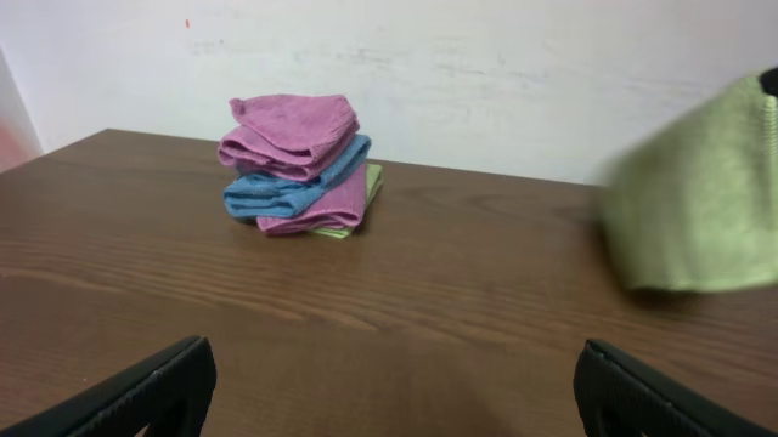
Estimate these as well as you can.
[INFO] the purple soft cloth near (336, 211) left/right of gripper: left
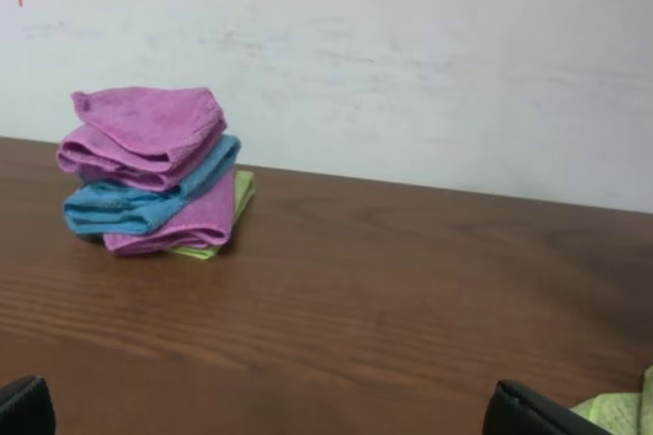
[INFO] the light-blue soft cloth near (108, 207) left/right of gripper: left
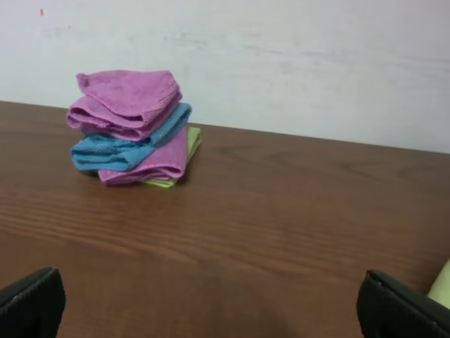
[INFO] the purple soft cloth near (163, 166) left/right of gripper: left
